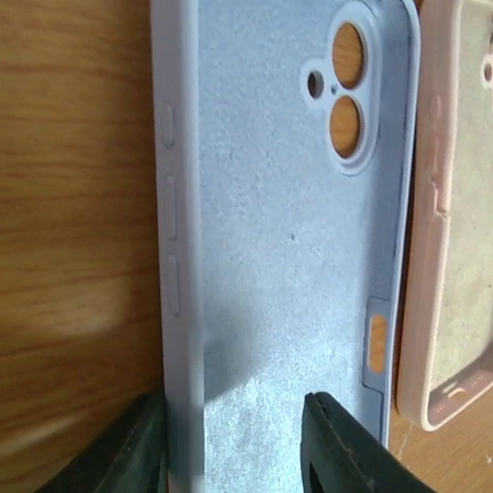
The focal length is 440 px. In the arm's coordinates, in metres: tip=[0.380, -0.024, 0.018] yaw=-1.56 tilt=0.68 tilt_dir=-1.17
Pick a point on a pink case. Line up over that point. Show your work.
Pink case: pixel (480, 164)
Where the gripper would land: (213, 406)
Gap right in the picture ≈ 0.121 m
Gap up in the picture ≈ 0.057 m
Picture right, in the arm's axes = (cos(yaw), sin(yaw)) = (cos(-1.56), sin(-1.56)) = (0.011, -1.000)
Picture up, in the arm's axes = (-sin(yaw), cos(yaw)) = (1.000, 0.011)
Move = gap right × picture right + gap up × picture up = 0.121 × (0.011, -1.000) + 0.057 × (1.000, 0.011) = (0.058, -0.120) m
Goal = tip + move = (0.380, -0.024) + (0.058, -0.120) = (0.438, -0.144) m
Distance to move = √(0.058² + (-0.120)²) = 0.133 m
Lined up already (within 0.02 m)? 0.133 ≥ 0.02, so no
